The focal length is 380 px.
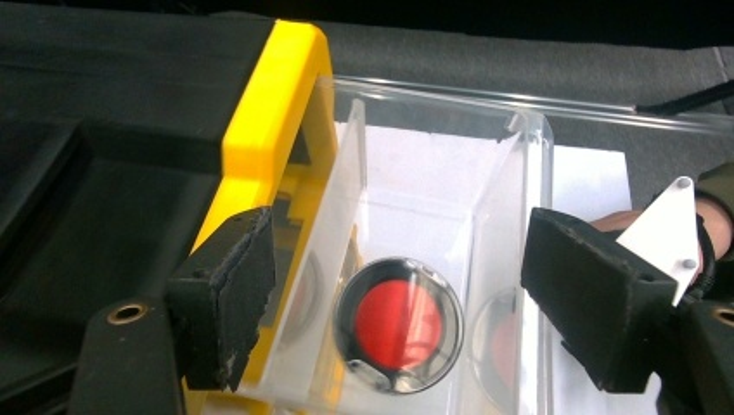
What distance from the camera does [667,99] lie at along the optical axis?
4.273 feet

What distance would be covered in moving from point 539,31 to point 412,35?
1.464 ft

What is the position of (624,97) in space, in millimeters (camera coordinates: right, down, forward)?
(900, -386, 1306)

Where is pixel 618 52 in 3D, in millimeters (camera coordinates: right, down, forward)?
(944, -582, 1397)

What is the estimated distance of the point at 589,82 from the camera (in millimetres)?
1337

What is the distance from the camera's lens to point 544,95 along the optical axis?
130.8 centimetres

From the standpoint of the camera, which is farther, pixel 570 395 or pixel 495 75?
pixel 495 75

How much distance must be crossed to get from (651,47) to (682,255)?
54.91 inches

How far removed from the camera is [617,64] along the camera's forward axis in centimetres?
137.2

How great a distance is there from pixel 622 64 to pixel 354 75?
98.8 cm

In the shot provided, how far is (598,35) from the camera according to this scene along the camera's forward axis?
128.2cm

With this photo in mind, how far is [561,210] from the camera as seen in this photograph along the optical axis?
44.9cm

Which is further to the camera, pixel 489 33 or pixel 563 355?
pixel 489 33

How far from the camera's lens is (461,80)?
52.12 inches

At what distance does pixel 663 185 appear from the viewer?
1.154 m

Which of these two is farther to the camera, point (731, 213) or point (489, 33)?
point (489, 33)

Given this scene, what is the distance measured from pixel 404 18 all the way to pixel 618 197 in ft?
3.736
